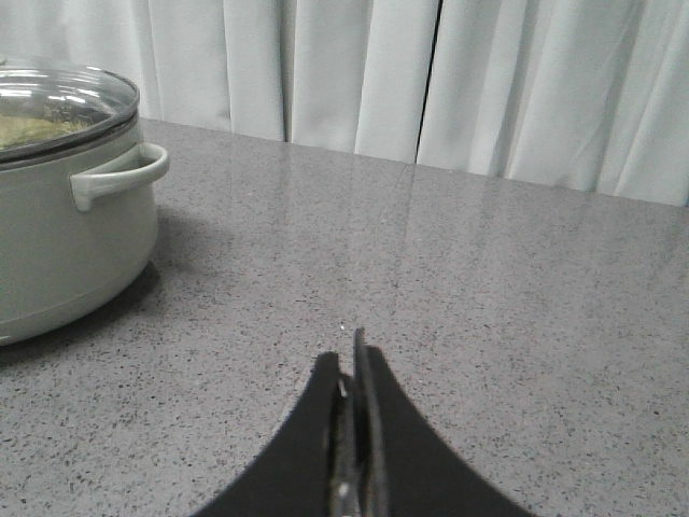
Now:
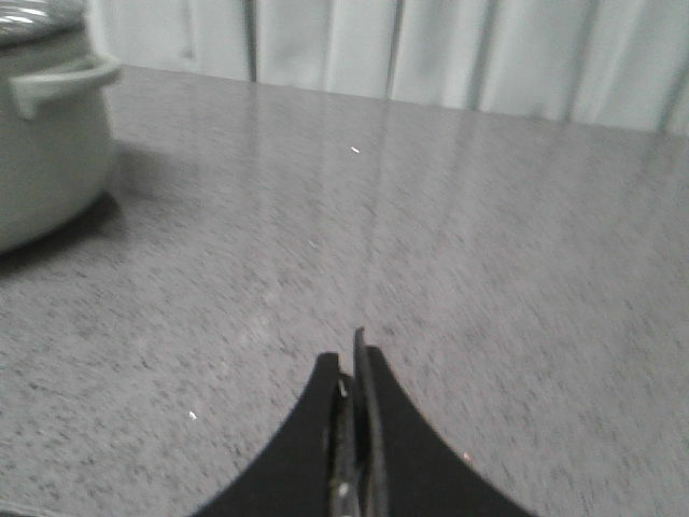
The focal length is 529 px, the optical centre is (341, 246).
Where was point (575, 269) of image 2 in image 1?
[599, 362]
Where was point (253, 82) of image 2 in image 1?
[286, 142]
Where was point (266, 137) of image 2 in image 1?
[297, 203]
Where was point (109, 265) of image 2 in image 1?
[149, 344]
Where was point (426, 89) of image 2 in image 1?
[453, 155]
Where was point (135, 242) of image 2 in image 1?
[173, 320]
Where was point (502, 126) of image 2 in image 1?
[527, 195]
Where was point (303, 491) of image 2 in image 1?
on the gripper
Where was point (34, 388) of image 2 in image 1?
[80, 478]
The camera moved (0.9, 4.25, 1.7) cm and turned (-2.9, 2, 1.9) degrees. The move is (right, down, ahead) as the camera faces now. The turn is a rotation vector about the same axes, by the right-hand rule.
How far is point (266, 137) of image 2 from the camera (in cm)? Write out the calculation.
Same point in image 1: (297, 203)
Lens distortion: small
With the camera's turn undone = (297, 203) rotated by (2.9, -2, -1.9) degrees = (276, 178)
Shift in y = 178 - 137 = 41 px
Pixels from centre = 178 - 246 = -68 px
Depth = (focal length · move down - pixels from centre · move ahead) / shift = (529 · 4.25 - (-68) · 1.7) / 41 = (2248.25 - (-115.6)) / 41 = 2363.85 / 41 = 57.7 cm
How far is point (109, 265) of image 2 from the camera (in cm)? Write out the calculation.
Same point in image 1: (149, 344)
Lens distortion: small
With the camera's turn undone = (149, 344) rotated by (2.9, -2, -1.9) degrees = (132, 324)
Shift in y = 324 - 265 = 59 px
Pixels from centre = 324 - 246 = 78 px
Depth = (focal length · move down - pixels from centre · move ahead) / shift = (529 · 4.25 - 78 · 1.7) / 59 = (2248.25 - 132.6) / 59 = 2115.65 / 59 = 35.9 cm
